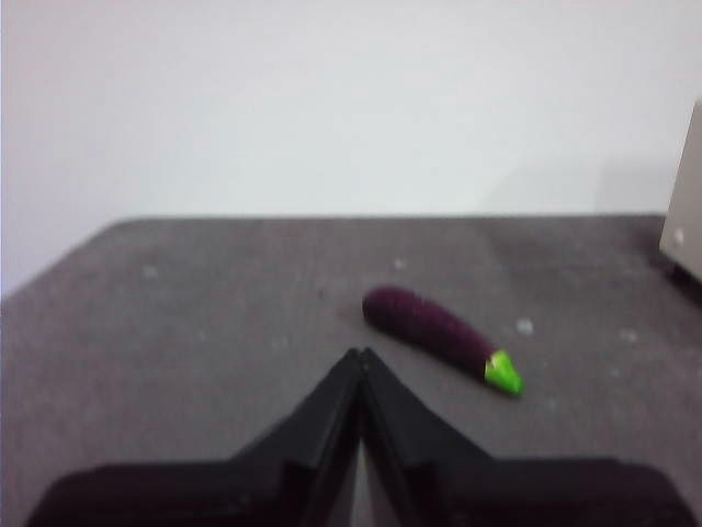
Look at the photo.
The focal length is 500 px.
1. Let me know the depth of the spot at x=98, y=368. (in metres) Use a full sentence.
The spot at x=98, y=368 has a depth from the camera of 0.428 m.
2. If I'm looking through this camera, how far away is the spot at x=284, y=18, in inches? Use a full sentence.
Looking through the camera, the spot at x=284, y=18 is about 27.0 in away.
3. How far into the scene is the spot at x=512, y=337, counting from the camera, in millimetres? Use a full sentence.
The depth of the spot at x=512, y=337 is 467 mm.
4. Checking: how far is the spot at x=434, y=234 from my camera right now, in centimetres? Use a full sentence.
The z-distance from the camera to the spot at x=434, y=234 is 72.1 cm.
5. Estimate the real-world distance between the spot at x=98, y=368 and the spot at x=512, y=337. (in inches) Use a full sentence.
A straight line from the spot at x=98, y=368 to the spot at x=512, y=337 would be 14.5 in long.
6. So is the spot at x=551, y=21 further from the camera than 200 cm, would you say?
no
